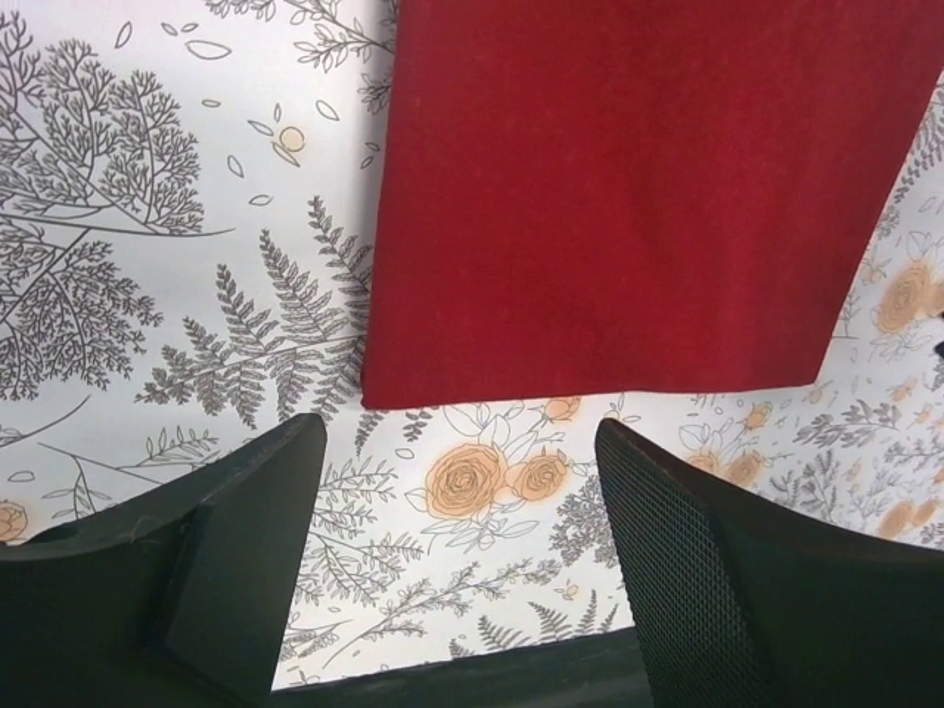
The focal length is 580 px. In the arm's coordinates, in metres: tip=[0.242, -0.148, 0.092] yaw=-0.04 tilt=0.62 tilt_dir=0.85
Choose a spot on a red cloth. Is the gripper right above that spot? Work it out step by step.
Red cloth: at (637, 188)
Where the gripper would land: (378, 341)
Gap right in the picture ≈ 0.103 m
Gap up in the picture ≈ 0.049 m
Picture right, in the arm's axes = (cos(yaw), sin(yaw)) = (cos(-0.04), sin(-0.04)) = (0.999, -0.040)
Picture up, in the arm's axes = (-sin(yaw), cos(yaw)) = (0.040, 0.999)
Move = gap right × picture right + gap up × picture up = 0.103 × (0.999, -0.040) + 0.049 × (0.040, 0.999) = (0.105, 0.045) m
Target = tip + move = (0.242, -0.148) + (0.105, 0.045) = (0.347, -0.103) m
Length of the move = √(0.105² + 0.045²) = 0.114 m
Lined up (within 0.02 m)? 0.114 ≥ 0.02, so no
